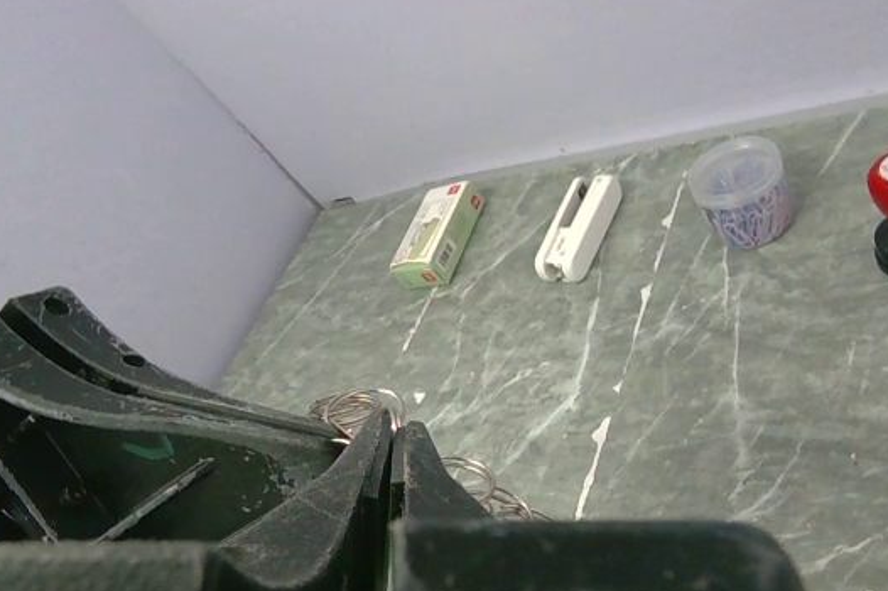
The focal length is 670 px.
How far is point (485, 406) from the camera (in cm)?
53.1
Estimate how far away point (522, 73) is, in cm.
62.1
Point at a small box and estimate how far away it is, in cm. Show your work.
Position in the image: (431, 252)
Edge pixels: (414, 285), (463, 182)
Size in pixels = sqrt((463 - 414)^2 + (285 - 182)^2) = 114 px
True size: about 11.7 cm
Depth = focal length * true size / size in pixels = 670 * 11.7 / 114 = 68.8 cm
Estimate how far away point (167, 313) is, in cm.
77.6
